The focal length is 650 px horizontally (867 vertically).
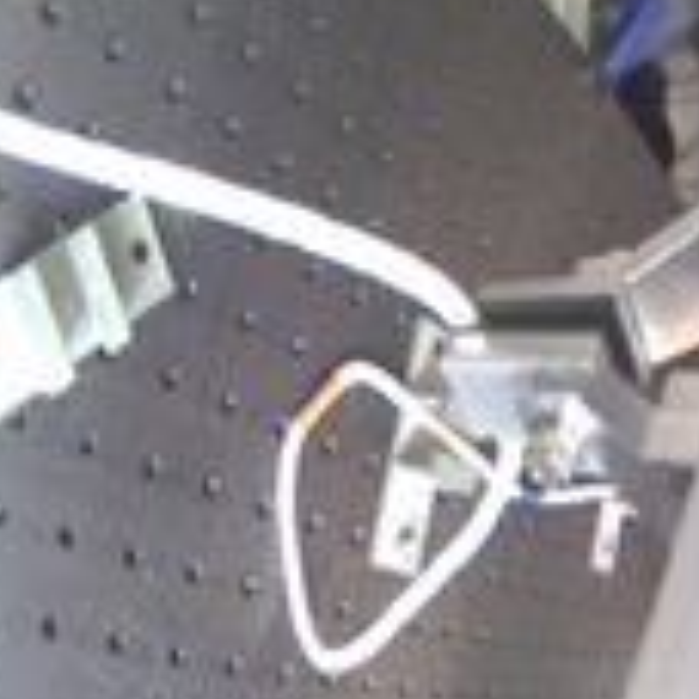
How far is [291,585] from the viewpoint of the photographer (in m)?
0.264

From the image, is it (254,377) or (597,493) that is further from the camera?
(597,493)

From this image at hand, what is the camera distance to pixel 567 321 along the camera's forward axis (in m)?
0.133

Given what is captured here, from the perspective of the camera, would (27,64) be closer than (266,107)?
Yes

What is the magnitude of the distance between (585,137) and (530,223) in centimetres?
8.2

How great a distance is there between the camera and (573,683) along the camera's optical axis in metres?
0.414

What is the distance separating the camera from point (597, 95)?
1.360 feet

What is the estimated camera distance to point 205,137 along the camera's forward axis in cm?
23.9

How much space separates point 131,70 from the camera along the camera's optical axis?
0.219 m

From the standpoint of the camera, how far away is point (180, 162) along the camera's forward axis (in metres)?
0.233

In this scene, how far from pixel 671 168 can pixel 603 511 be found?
1.920ft

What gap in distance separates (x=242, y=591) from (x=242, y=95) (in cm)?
14.8

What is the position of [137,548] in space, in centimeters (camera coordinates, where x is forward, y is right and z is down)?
(22.6, -7.7, 5.5)

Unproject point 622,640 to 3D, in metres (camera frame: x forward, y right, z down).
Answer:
(0.459, 0.212, 0.169)

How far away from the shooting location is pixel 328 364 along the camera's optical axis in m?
0.276

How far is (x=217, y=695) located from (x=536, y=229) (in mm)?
258

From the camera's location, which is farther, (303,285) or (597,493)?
(597,493)

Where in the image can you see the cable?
(303, 548)
